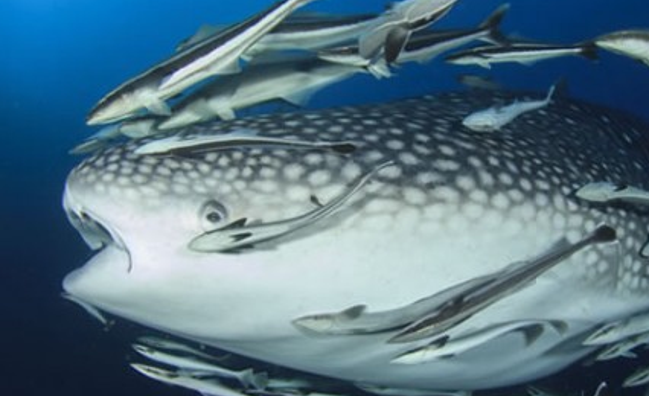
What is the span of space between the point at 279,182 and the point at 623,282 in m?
2.00

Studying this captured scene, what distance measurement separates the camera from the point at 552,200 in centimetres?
324

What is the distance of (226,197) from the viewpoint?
2780 millimetres

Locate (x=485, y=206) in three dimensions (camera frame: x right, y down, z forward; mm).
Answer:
(743, 38, 3013)

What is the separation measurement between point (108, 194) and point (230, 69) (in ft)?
3.33

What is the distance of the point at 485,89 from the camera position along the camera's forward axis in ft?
16.9

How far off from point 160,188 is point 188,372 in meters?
1.86

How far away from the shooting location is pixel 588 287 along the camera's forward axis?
3356mm

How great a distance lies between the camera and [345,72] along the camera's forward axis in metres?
3.78

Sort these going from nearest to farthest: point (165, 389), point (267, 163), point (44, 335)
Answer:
point (267, 163)
point (165, 389)
point (44, 335)

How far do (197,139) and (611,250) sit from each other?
2.18 metres

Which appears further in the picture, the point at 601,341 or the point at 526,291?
the point at 601,341

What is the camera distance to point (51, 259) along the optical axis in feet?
70.8

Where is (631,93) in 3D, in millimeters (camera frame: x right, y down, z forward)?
(29787, -10114, 61774)

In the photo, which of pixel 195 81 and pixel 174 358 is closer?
pixel 195 81

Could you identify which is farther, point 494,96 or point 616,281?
point 494,96

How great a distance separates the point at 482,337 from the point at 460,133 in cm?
104

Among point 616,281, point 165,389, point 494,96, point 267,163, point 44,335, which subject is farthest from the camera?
point 44,335

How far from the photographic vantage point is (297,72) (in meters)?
3.88

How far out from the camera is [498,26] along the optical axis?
390cm

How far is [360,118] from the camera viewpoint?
3391 millimetres

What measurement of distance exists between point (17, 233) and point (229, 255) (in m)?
24.2

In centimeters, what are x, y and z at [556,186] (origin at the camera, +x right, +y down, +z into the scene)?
(119, -6, 332)
